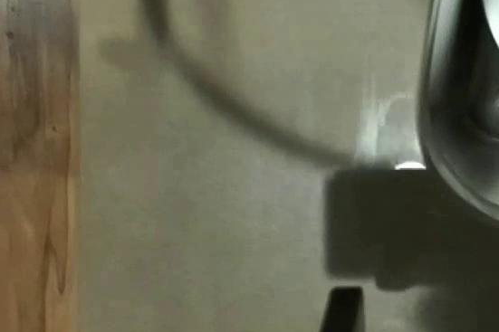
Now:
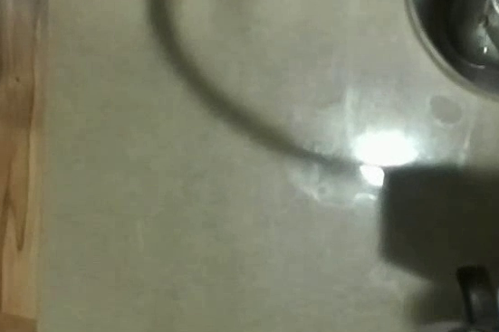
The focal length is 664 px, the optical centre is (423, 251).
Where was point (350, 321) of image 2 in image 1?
out of view
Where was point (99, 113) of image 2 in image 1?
[129, 251]
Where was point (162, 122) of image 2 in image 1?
[189, 258]
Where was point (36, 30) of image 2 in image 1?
[70, 81]
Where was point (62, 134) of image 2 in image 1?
[95, 271]
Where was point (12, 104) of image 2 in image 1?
[49, 153]
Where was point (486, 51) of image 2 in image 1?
out of view
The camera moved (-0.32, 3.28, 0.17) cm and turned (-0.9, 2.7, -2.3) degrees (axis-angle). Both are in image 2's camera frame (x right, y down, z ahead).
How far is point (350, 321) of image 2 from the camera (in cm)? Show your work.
Match in image 1: out of view, so can't triangulate
Depth by eye ≈ 20.3 cm
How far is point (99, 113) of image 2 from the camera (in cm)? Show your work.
Match in image 1: (129, 251)
Lens distortion: small
With the camera's turn undone = (129, 251) rotated by (0.9, -2.7, 2.3) degrees = (91, 228)
Parallax in y = 228 − 113 = 115 px
Pixels from centre = 228 − 251 = -23 px
Depth = (focal length × move down − pixels from centre × move ahead) ÷ parallax = (664 × 3.28 − (-23) × 0.17) ÷ 115 = (2177.92 − (-3.91)) ÷ 115 = 2181.83 ÷ 115 = 19.0 cm
